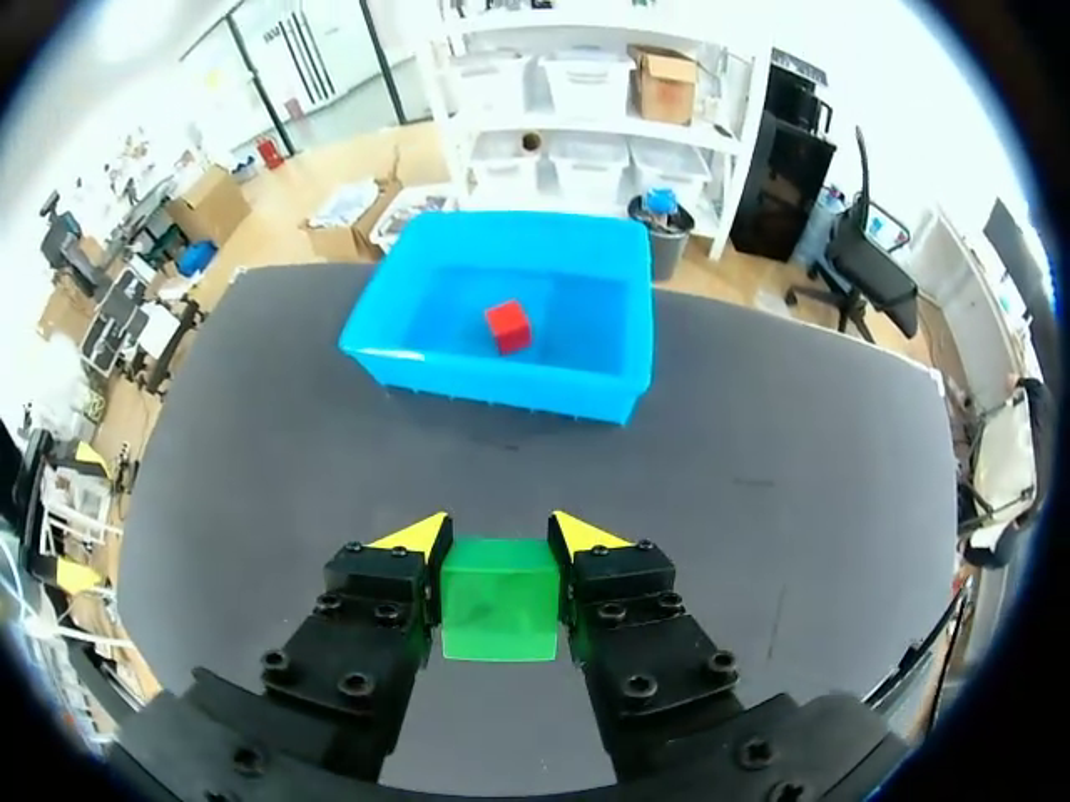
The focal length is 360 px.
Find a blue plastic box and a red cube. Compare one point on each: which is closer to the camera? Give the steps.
Blue plastic box: pixel (574, 268), depth: about 33.0 cm
Red cube: pixel (507, 318), depth: about 28.3 cm
Compare the depths: 28.3 < 33.0
Answer: red cube
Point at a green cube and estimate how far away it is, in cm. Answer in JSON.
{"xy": [499, 583], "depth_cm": 8.7}
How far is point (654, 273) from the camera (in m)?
1.210
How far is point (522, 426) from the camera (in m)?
0.272
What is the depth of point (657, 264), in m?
1.169
